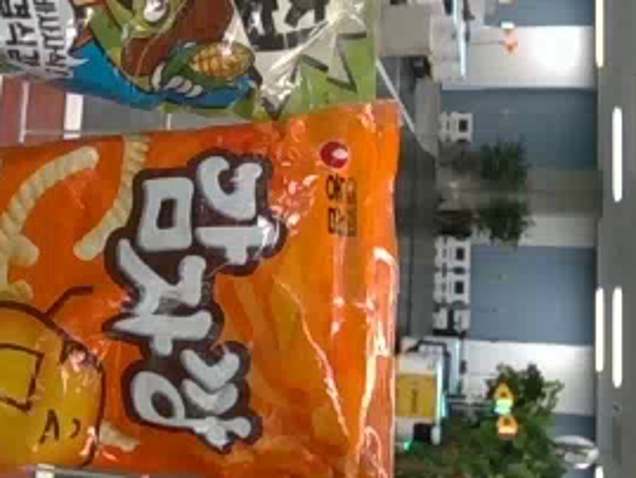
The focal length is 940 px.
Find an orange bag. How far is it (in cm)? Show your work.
Location: (124, 306)
Edges: (126, 473), (131, 137)
Apparent span = √((131 − 126)² + (473 − 137)²) = 336 px
True span ≈ 13.7 cm
Distance from the camera = focal length × true span ÷ apparent span = 940 × 13.7 ÷ 336 = 38.3 cm
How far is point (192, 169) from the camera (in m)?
0.37
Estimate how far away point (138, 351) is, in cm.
36.3
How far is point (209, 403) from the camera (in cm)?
36.5
